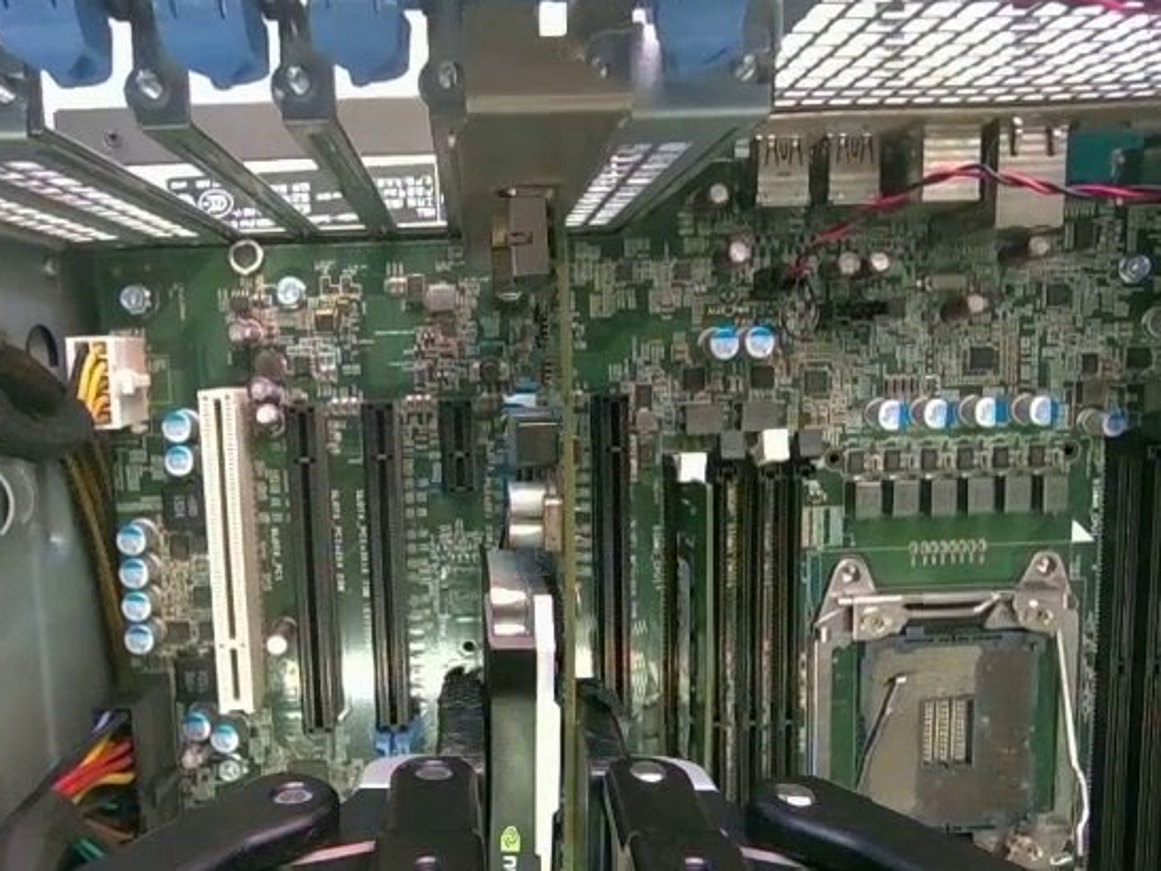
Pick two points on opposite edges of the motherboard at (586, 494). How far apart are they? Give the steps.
Actual size ≈ 27.5 cm
Edges: (116, 453), (1101, 540)
Size in the image = sqrt((1101 - 116)^2 + (540 - 453)^2) = 989 px
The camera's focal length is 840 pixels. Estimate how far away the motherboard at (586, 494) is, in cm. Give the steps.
Depth = focal length * actual size / size in the image = 840 * 27.5 / 989 = 23.4 cm
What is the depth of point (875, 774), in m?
0.237
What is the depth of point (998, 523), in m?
0.232
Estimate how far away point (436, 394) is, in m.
0.227
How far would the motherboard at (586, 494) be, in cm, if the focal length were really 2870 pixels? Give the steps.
Depth = focal length * actual size / size in the image = 2870 * 27.5 / 989 = 79.8 cm
